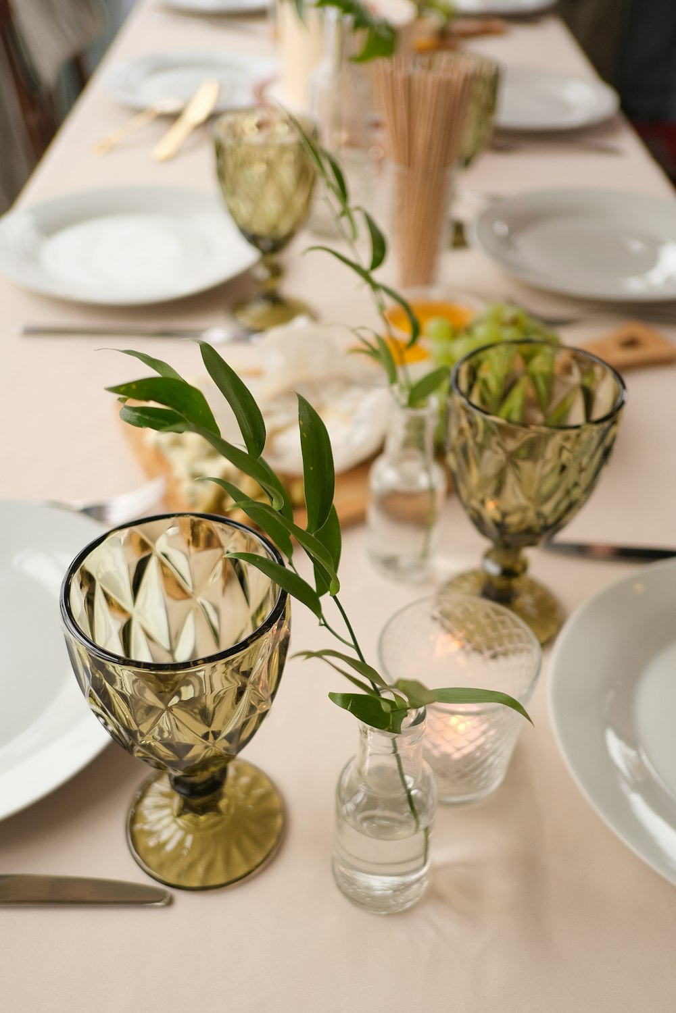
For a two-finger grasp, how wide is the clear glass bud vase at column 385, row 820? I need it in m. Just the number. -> 0.041
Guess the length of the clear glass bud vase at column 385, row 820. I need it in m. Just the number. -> 0.084
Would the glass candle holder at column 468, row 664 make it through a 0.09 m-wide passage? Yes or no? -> yes
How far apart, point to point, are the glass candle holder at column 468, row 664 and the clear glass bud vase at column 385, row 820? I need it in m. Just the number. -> 0.102
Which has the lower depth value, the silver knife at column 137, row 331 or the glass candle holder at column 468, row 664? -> glass candle holder
